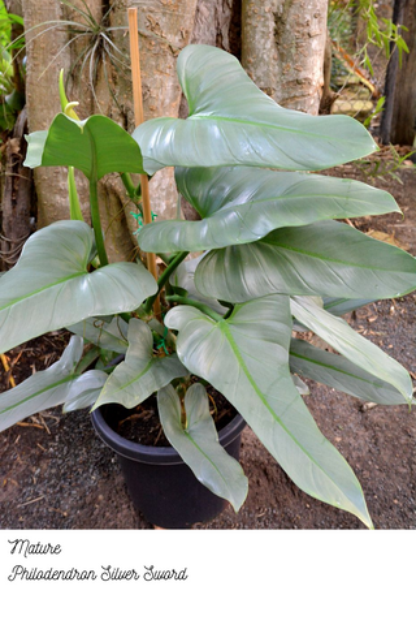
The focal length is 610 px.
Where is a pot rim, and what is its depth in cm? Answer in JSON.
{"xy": [154, 451], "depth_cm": 102.8}
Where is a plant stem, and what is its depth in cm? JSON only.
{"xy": [96, 222], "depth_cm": 96.5}
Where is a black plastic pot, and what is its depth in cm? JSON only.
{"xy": [167, 477], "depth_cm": 112.5}
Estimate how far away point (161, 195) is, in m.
1.33
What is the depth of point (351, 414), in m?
1.52
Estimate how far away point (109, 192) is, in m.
1.33
